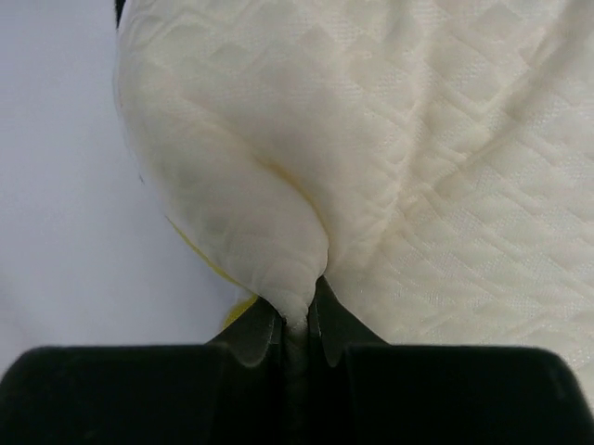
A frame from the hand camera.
<question>Which is at less depth: point 286,301 or point 109,285?
A) point 109,285 B) point 286,301</question>
<answer>B</answer>
<question>I need the actual distance from point 286,301 to point 31,135, not the on-screen one.
A) 9 in B) 19 in</question>
<answer>A</answer>
<question>Which is the far one, point 280,337 or point 89,151?
A) point 89,151 B) point 280,337</question>
<answer>A</answer>
<question>camera to point 129,324 distance pls
A) 16 in B) 8 in C) 30 in D) 57 in</question>
<answer>B</answer>
